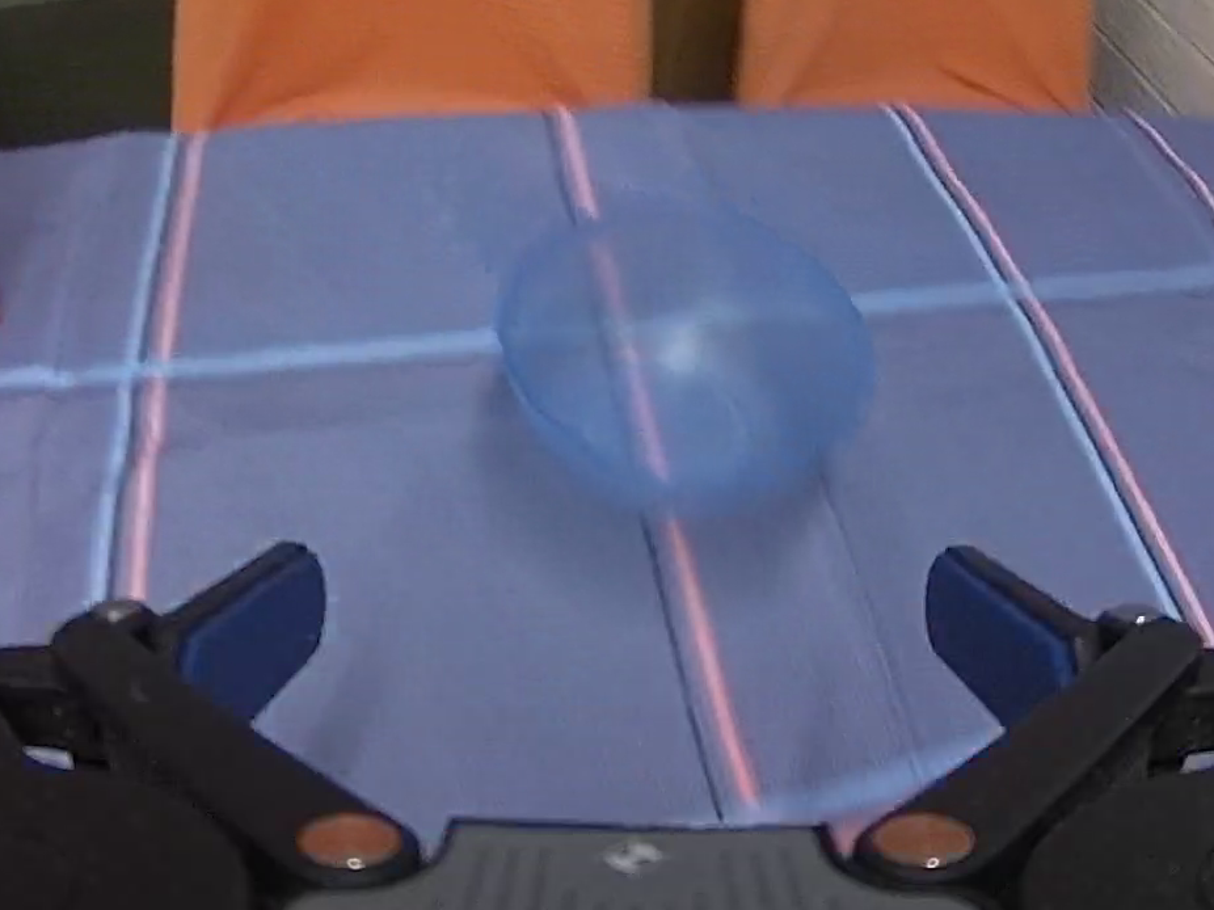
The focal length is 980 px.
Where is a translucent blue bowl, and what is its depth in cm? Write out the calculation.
Location: (694, 366)
Edges: (616, 203), (757, 500)
Size in pixels = √((757 − 616)² + (500 − 203)²) = 329 px
Physical size ≈ 10.0 cm
Depth = focal length × physical size / size in pixels = 980 × 10.0 / 329 = 29.8 cm
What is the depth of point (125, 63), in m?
1.263
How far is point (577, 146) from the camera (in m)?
0.379
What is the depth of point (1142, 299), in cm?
36.4
